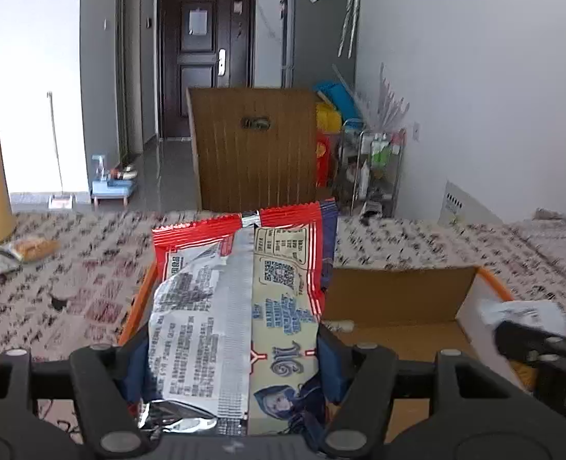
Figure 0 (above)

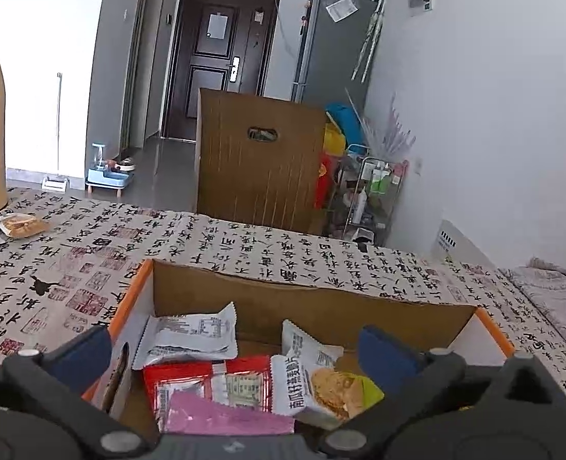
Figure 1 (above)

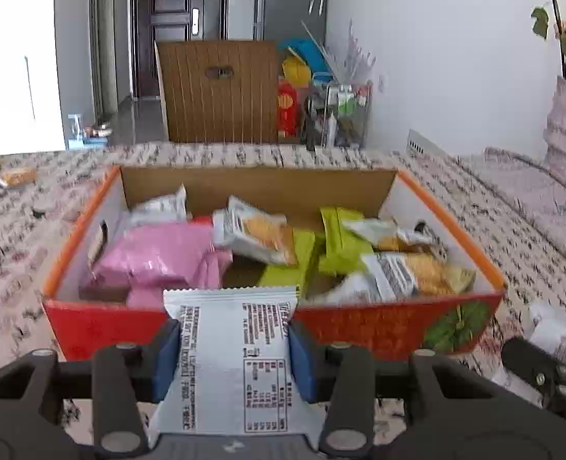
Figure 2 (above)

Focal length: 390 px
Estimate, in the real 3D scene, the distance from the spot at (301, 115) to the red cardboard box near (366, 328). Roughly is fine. About 72 in.
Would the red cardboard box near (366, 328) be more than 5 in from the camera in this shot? Yes.
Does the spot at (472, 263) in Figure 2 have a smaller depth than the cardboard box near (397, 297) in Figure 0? Yes.
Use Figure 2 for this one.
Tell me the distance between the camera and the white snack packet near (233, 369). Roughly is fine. About 5 in.
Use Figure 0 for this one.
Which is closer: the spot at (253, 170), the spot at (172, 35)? The spot at (253, 170).
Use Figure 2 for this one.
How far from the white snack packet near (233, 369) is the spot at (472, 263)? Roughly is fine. About 10 in.
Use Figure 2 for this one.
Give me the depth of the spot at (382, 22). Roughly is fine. About 69 in.
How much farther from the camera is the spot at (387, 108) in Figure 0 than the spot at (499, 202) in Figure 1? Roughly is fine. 40 in.
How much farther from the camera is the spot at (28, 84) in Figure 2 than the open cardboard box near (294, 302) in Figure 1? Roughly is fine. 71 in.
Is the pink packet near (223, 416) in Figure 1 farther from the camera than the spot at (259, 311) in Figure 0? Yes.
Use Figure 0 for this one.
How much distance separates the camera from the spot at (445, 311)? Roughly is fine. About 15 in.
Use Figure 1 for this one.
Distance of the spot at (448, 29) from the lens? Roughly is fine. About 63 in.
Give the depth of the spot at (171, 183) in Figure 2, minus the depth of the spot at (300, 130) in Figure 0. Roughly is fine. -29 in.
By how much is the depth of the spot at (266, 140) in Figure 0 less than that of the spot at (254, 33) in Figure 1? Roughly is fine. 119 in.
